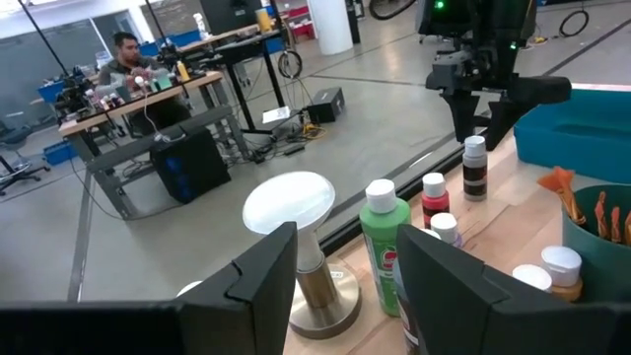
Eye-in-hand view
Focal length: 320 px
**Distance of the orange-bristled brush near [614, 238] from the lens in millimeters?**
The scene depth at the orange-bristled brush near [614, 238] is 237 mm.

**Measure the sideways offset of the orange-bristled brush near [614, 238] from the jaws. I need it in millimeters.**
Seen from the wrist camera, the orange-bristled brush near [614, 238] is offset from the fingertips by 212 mm to the right.

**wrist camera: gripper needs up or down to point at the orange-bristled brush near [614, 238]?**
Judging by the wrist camera, the tool tip reaches alignment with the orange-bristled brush near [614, 238] by moving down.

